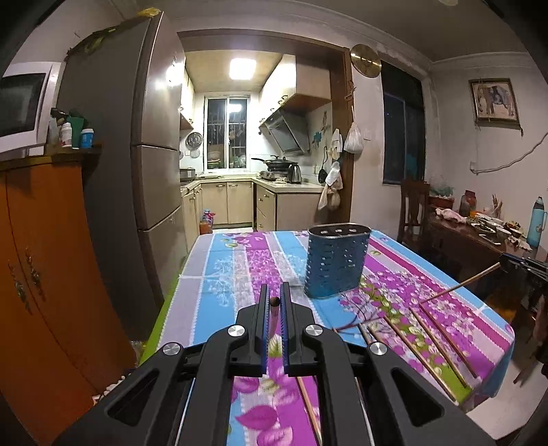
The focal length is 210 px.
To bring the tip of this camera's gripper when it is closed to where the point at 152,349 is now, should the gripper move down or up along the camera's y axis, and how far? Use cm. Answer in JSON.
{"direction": "down", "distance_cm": 16.1}

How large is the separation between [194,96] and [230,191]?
1851mm

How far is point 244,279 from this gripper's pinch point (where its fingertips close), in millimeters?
394

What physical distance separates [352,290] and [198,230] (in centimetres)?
236.0

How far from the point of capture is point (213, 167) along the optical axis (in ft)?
11.437

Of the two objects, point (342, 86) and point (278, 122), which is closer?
point (342, 86)

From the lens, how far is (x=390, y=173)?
179.9 centimetres

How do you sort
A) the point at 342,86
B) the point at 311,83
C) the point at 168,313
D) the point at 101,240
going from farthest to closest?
1. the point at 311,83
2. the point at 342,86
3. the point at 101,240
4. the point at 168,313

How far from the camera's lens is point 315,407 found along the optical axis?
202 millimetres

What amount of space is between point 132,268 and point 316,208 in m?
1.626

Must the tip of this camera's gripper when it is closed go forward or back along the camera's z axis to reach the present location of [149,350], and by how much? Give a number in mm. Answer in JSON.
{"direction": "forward", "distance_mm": 140}

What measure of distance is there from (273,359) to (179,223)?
1137 millimetres

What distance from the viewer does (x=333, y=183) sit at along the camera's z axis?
5.626ft

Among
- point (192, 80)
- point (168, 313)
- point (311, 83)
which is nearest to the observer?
point (168, 313)

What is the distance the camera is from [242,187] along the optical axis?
3184 millimetres

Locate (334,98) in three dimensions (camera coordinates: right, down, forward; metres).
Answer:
(0.567, -1.250, 1.606)

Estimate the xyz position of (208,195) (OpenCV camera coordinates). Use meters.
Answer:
(-0.996, -0.589, 3.105)

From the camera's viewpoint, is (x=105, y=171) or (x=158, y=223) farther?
(x=158, y=223)

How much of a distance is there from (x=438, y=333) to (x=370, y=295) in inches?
7.60

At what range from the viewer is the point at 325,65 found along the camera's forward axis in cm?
153.1

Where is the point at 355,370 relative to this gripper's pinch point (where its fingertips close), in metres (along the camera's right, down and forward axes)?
(0.028, 0.012, -0.073)

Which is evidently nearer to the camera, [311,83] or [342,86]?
[342,86]

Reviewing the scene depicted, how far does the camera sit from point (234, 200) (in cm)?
322.5

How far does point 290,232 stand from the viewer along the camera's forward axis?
0.851m

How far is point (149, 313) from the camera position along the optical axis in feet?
2.874

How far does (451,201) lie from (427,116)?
106.0 cm

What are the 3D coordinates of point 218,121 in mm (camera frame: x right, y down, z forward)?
(-972, -1966, 3257)
